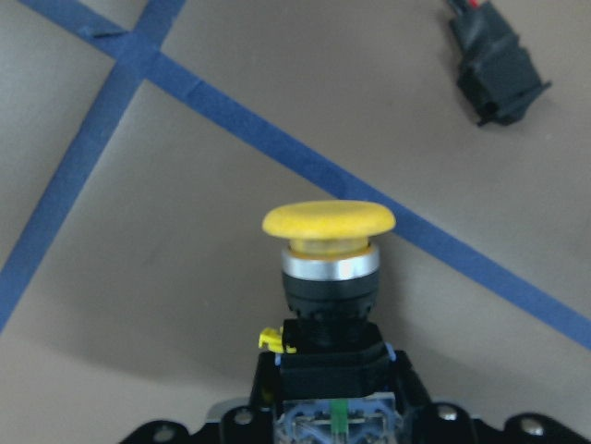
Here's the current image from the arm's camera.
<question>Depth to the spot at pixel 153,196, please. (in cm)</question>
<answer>The spot at pixel 153,196 sits 14.9 cm from the camera.</answer>
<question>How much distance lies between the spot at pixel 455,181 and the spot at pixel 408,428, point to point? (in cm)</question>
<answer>Measured in 3D, the distance from the spot at pixel 455,181 to the spot at pixel 408,428 is 9.0 cm.</answer>
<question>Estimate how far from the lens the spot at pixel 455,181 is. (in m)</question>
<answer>Along the camera's viewing axis, the spot at pixel 455,181 is 0.158 m out.</answer>
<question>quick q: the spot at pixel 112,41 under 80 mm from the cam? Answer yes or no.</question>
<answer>No.</answer>
